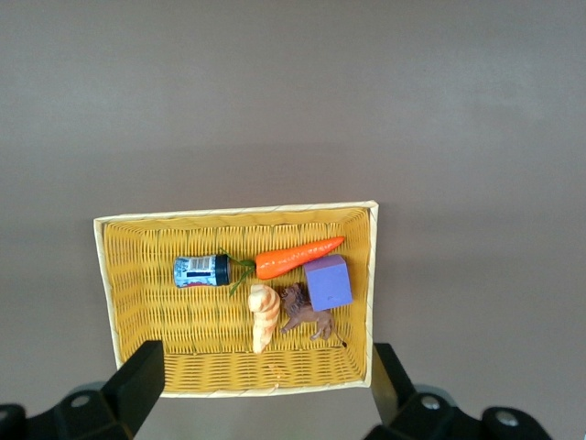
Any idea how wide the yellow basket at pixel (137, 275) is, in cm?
That'd be about 38.3 cm.

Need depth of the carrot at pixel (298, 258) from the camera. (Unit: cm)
That's 53.2 cm.

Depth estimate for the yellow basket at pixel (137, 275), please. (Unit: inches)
21.6 in, roughly.

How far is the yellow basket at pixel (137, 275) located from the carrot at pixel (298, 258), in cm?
It comes to 25.2 cm.

